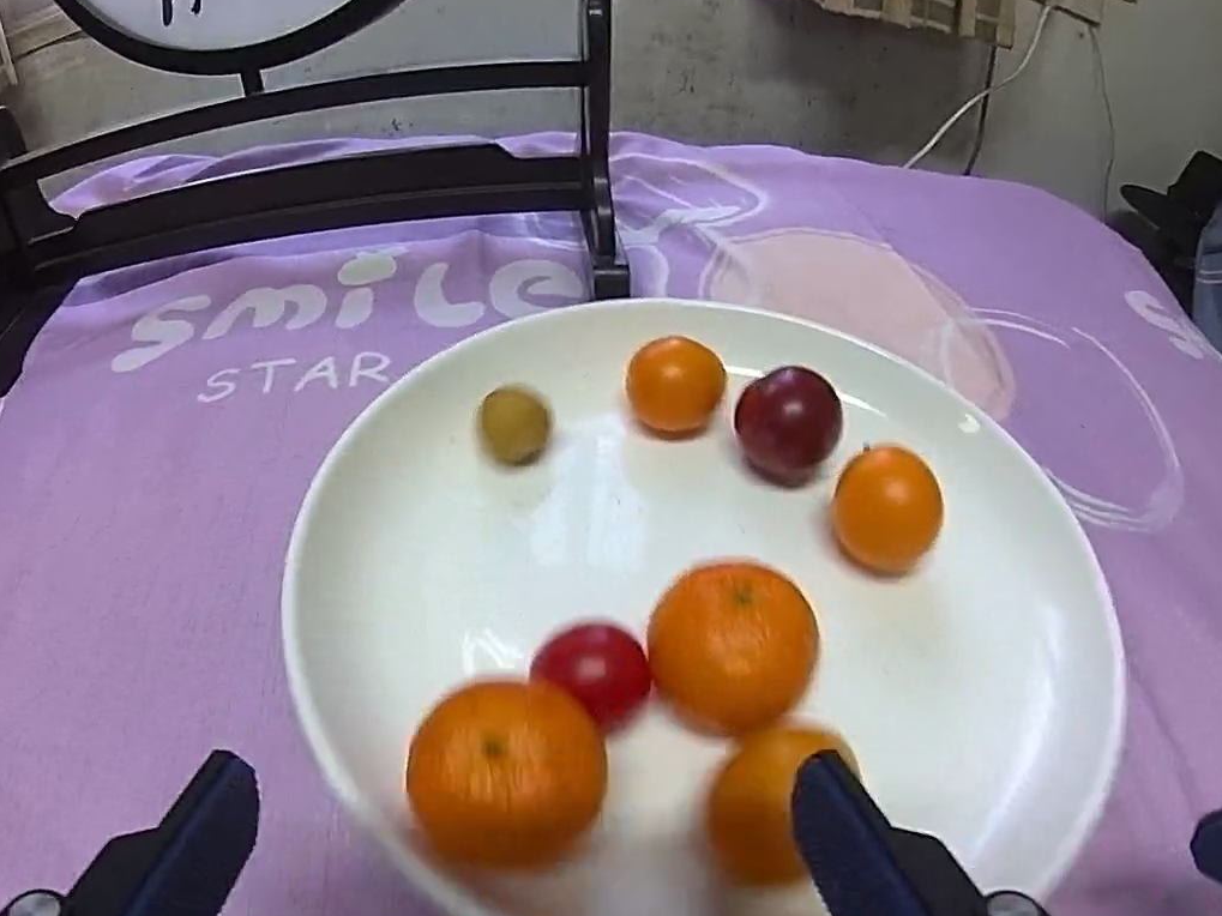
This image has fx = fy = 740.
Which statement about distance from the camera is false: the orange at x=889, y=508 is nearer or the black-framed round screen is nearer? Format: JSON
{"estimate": "the black-framed round screen is nearer"}

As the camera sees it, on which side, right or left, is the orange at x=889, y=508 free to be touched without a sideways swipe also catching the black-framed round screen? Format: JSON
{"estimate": "right"}

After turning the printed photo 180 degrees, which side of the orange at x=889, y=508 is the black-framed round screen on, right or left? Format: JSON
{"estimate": "right"}

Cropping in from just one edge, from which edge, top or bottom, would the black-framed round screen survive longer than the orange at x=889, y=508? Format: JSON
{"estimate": "bottom"}

